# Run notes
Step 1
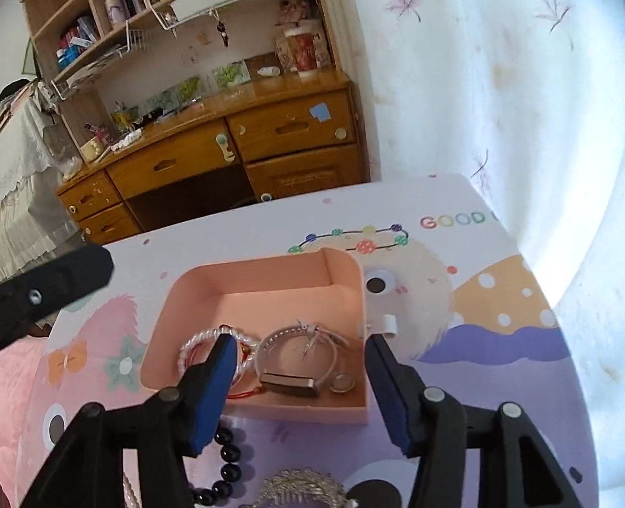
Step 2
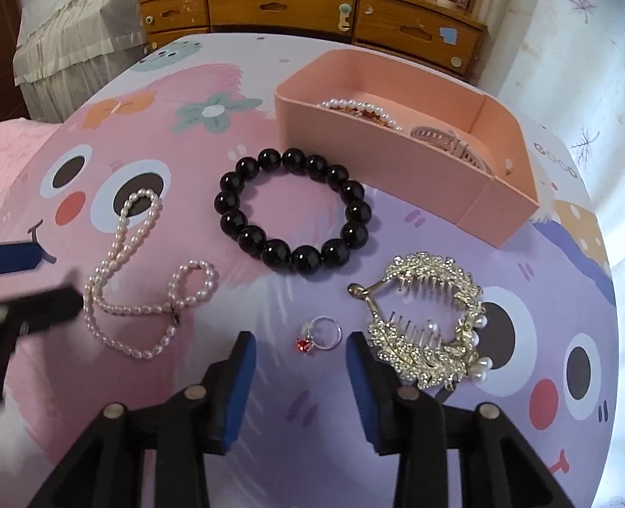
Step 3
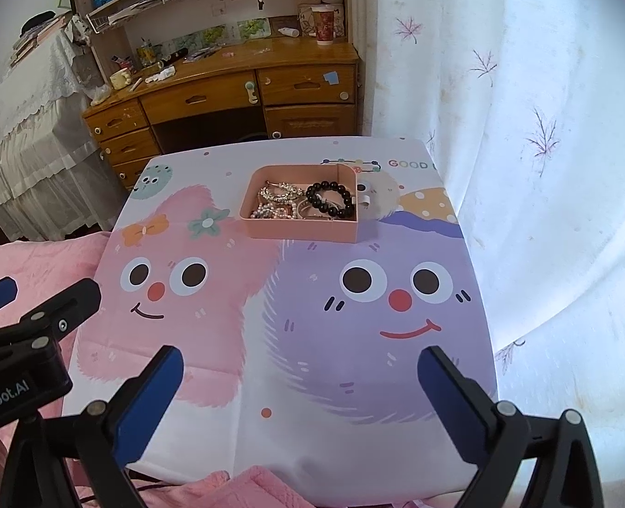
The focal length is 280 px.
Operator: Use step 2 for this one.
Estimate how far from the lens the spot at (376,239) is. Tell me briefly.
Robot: Depth: 161 mm.
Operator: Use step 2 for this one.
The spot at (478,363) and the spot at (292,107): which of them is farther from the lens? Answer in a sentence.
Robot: The spot at (292,107) is the farther one.
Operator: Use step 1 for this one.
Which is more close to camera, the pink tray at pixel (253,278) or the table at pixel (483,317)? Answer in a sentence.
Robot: It looks like the table is nearer.
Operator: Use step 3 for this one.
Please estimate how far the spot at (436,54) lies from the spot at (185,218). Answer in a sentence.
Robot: It comes to 605 mm.
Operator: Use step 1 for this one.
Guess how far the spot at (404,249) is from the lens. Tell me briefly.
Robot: 280 mm or so.
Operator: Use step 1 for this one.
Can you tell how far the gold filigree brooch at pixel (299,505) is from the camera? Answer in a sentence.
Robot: I'd estimate 132 mm.
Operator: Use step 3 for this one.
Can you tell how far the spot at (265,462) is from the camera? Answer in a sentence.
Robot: It's roughly 262 mm from the lens.
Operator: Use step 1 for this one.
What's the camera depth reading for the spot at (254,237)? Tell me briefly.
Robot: Maybe 344 mm.
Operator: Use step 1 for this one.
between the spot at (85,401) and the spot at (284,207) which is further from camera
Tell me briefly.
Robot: Farther: the spot at (284,207)
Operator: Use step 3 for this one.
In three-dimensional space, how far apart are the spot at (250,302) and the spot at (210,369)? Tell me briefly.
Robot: Just about 108 mm.
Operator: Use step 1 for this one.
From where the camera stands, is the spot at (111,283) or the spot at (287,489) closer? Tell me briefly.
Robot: Going with the spot at (287,489).
